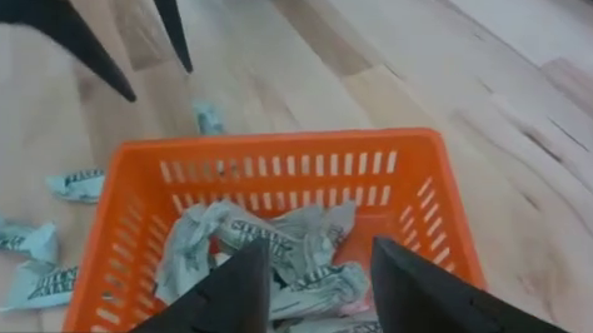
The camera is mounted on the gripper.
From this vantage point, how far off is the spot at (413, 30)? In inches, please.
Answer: Estimated at 13.0in.
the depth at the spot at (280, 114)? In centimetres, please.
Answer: Estimated at 28.0cm.
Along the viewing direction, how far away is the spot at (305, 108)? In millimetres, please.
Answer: The depth is 283mm.
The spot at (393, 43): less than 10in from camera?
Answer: No.
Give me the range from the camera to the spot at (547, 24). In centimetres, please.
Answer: About 32.8cm.
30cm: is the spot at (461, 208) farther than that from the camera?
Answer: No.
